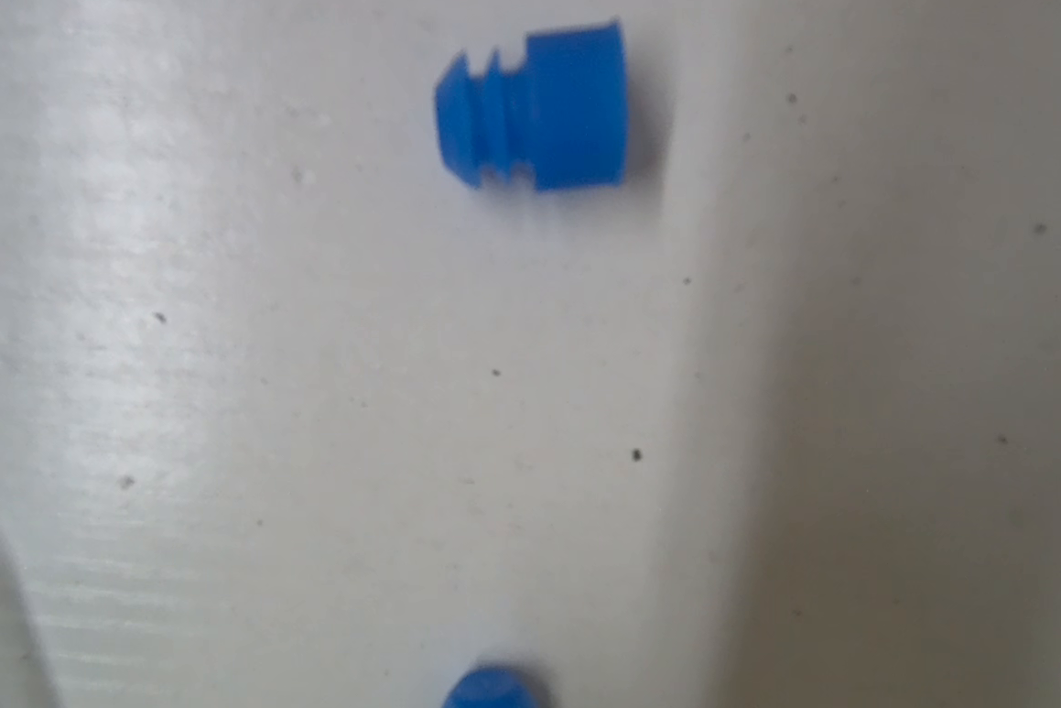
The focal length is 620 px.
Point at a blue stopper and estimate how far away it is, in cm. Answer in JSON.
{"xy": [543, 114], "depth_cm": 6.8}
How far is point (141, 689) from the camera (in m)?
0.095
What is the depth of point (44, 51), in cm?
7.4
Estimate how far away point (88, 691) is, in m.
0.094
